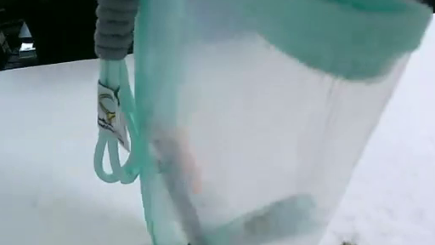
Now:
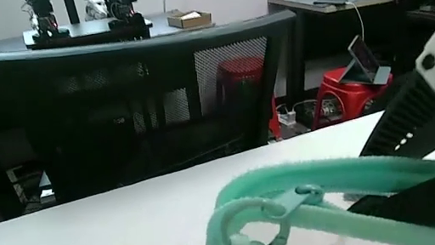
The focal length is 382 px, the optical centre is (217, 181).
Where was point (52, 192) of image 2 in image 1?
[33, 47]
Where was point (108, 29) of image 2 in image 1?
out of view
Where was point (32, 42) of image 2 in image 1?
out of view
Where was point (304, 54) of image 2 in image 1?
out of view
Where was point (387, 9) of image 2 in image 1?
out of view
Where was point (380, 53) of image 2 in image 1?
out of view
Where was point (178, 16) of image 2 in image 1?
out of view
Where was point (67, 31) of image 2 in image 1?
out of view
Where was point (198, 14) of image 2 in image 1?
out of view
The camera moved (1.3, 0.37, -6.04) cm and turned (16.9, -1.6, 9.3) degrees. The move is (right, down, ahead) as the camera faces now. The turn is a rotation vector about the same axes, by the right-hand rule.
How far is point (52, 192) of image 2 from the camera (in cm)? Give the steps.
Match in image 1: (33, 47)
Lens distortion: small
With the camera's turn undone = (33, 47) rotated by (-16.9, 1.6, -9.3) degrees = (45, 194)
Disparity in x = 45 - 52 = -7 px, too small to triangulate
Depth ≈ 75.7 cm
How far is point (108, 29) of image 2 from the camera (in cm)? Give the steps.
Match in image 1: out of view, so can't triangulate
Depth ≈ 117.3 cm
